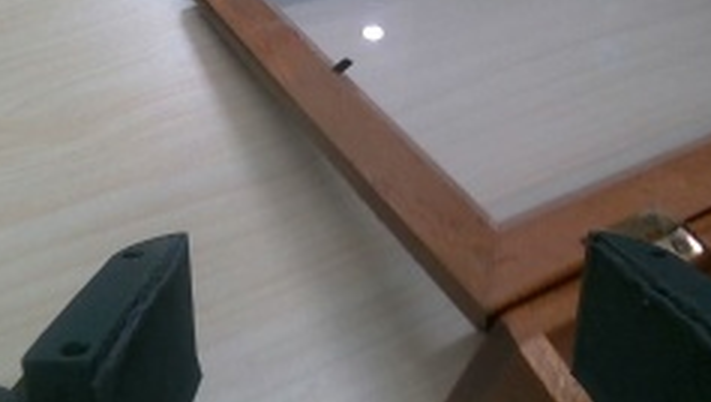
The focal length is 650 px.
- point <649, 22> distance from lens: 29.5 cm
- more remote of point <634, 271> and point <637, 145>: point <637, 145>
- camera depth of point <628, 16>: 29.6 cm
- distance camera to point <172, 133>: 22.1 cm
